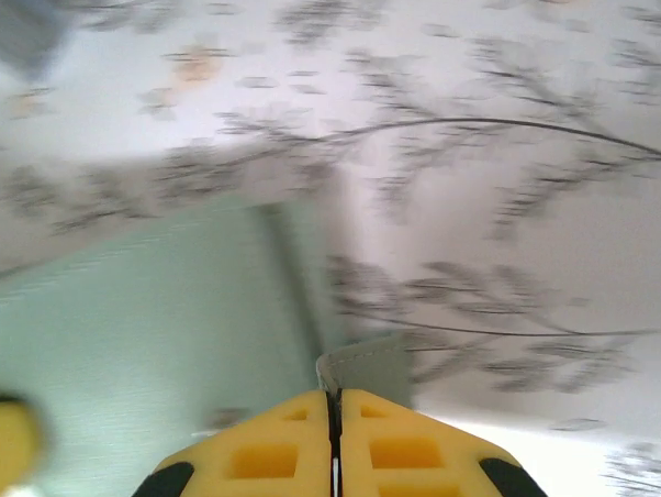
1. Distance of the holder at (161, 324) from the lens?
12.5cm
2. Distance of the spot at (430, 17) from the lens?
11.0cm
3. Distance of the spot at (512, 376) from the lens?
11.5cm
